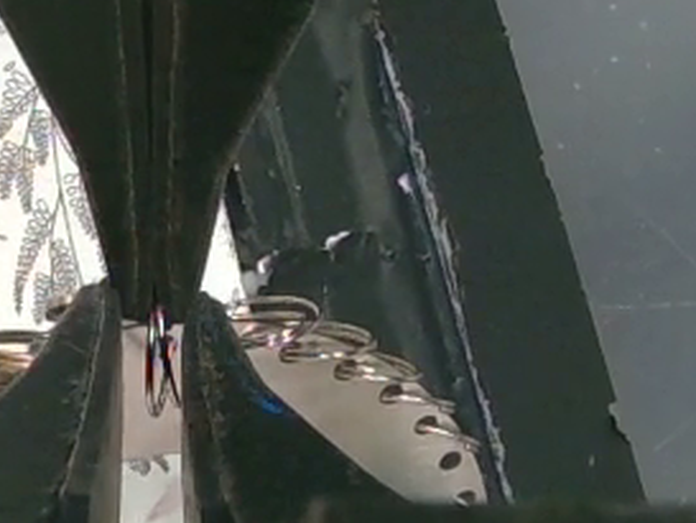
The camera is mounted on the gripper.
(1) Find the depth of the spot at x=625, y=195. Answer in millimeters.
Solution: 372 millimeters
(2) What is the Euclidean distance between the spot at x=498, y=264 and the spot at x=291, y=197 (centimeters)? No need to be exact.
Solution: 8 centimeters
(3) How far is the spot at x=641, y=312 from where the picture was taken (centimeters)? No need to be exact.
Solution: 36 centimeters
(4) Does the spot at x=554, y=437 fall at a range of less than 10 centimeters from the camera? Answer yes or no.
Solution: no
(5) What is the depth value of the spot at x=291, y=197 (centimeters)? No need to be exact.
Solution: 29 centimeters
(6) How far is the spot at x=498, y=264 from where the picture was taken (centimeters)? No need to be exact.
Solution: 33 centimeters
